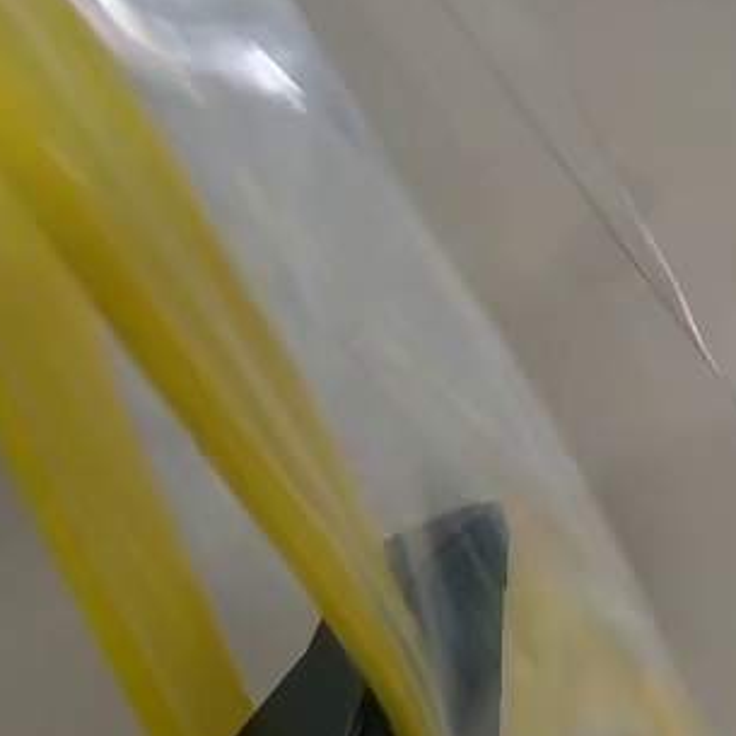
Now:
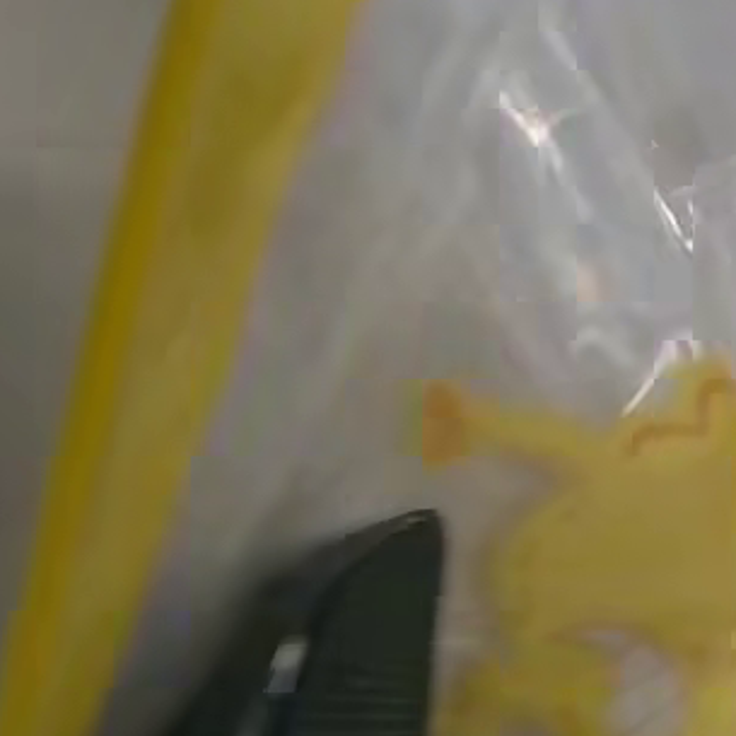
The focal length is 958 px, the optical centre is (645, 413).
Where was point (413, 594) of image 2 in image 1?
on the gripper
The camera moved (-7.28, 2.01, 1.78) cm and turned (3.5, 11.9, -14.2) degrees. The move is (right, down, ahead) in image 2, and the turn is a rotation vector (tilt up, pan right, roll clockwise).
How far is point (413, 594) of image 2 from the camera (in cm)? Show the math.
Same point in image 1: it moves with the camera, so can't triangulate
Depth by eye ≈ 9.2 cm
